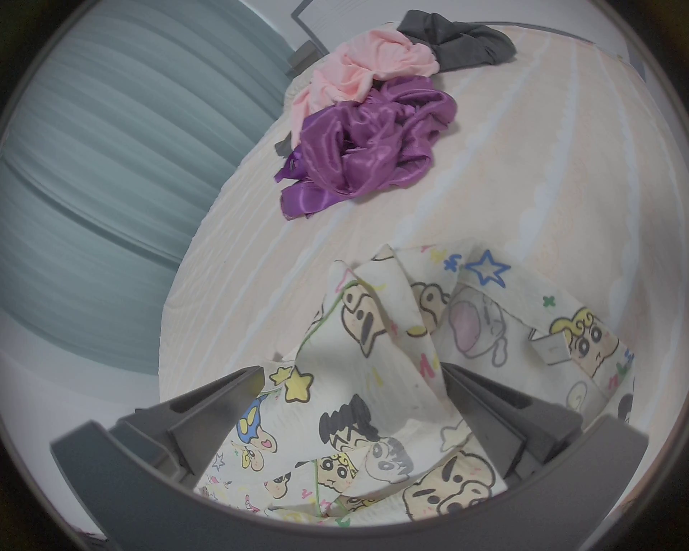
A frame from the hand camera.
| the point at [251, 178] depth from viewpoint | 49.5 cm |
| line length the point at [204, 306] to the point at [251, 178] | 39.1 cm |
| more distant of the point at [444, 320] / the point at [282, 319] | The point at [282, 319] |
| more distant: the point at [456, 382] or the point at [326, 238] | The point at [326, 238] |
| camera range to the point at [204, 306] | 35.9 cm |
